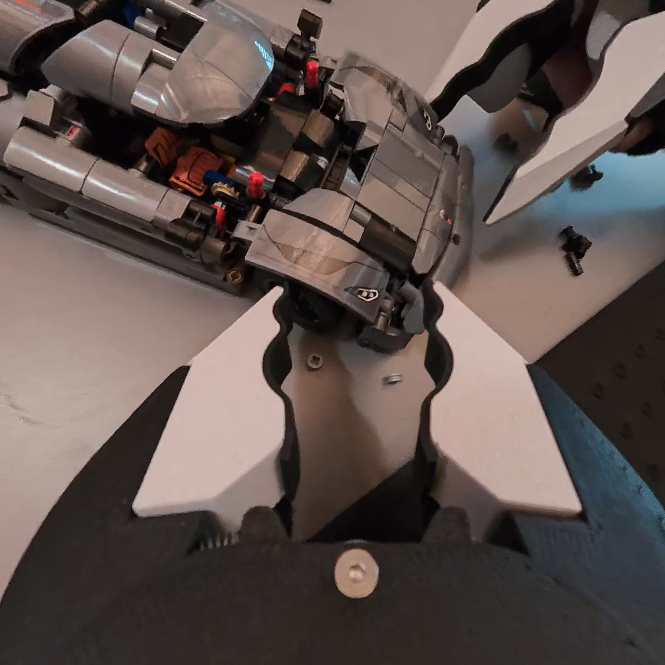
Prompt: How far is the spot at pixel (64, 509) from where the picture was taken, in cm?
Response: 6.5cm

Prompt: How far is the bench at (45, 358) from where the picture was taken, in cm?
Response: 15.7cm

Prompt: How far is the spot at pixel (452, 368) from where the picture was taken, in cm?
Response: 8.8cm

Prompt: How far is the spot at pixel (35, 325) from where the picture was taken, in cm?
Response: 15.9cm

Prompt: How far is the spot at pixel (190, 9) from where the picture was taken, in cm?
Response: 13.0cm

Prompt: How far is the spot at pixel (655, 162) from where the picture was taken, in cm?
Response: 27.5cm

